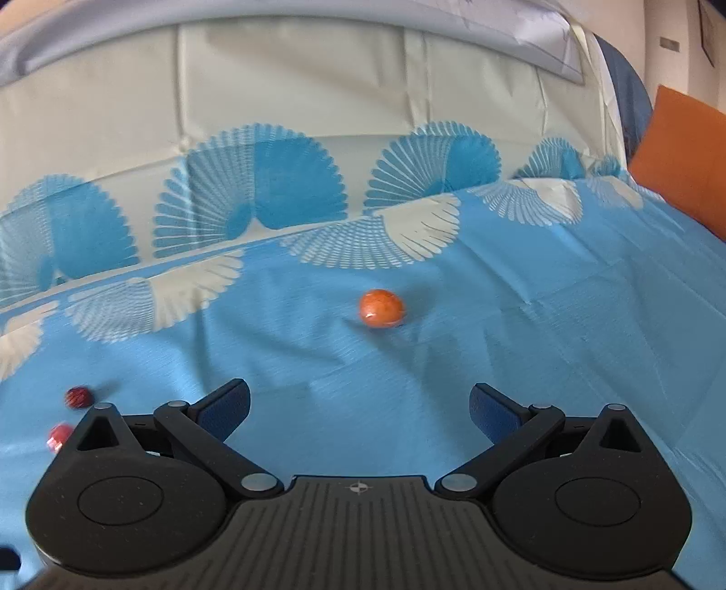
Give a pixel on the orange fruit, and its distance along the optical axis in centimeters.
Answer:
(381, 307), 29.0 centimeters

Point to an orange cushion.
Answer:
(685, 150)

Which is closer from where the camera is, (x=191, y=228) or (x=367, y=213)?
(x=191, y=228)

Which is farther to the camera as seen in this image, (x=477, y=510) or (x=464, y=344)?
(x=464, y=344)

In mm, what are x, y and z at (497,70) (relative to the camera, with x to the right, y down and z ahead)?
(238, -407, 452)

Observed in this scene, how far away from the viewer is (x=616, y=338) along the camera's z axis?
0.903 feet

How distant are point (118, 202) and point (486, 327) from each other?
449 millimetres

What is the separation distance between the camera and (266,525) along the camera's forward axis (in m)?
0.04

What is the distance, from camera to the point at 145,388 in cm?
24.7

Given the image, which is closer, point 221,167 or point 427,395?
point 427,395

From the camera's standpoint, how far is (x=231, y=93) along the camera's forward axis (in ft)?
1.12

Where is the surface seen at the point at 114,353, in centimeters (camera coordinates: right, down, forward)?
(-25.1, 5.0, 27.8)

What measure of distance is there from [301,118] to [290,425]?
1.192 ft

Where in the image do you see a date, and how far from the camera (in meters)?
[78,396], 0.219 meters

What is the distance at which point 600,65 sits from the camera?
529 millimetres

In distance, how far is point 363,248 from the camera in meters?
0.40

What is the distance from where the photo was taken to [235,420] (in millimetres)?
111

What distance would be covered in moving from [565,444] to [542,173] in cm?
63.9

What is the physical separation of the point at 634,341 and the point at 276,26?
562 millimetres

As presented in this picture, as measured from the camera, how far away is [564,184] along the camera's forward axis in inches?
20.62

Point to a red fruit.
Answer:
(60, 435)
